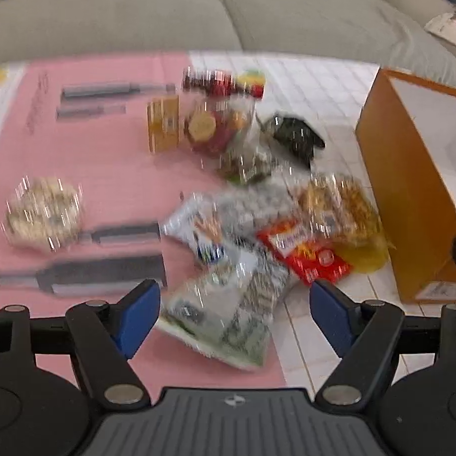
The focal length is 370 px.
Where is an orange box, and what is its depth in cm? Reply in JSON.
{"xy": [449, 168], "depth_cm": 52.4}
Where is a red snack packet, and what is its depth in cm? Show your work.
Position in the image: (288, 239)
Opposite edges: (270, 225), (336, 282)
Span in pixels = √((336 − 270)² + (282 − 225)²) = 87 px
True span ≈ 8.7 cm
Depth = focal length × true span ÷ span in pixels = 370 × 8.7 ÷ 87 = 37.0 cm
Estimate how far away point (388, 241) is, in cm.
39.8
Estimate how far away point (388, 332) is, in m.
0.080
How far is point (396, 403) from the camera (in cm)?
5.4
